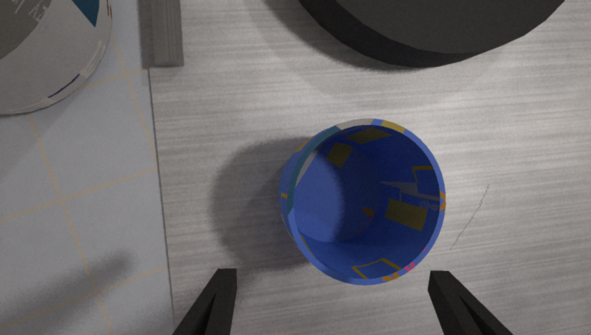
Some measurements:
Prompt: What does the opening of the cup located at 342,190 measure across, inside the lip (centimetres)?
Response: 4

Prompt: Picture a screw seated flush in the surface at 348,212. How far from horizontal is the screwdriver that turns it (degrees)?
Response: 90

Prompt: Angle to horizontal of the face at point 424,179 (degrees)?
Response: 88

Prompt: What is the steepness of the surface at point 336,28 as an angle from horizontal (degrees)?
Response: 90

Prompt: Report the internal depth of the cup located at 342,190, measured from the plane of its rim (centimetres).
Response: 4

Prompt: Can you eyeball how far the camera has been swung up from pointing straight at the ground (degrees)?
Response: 11

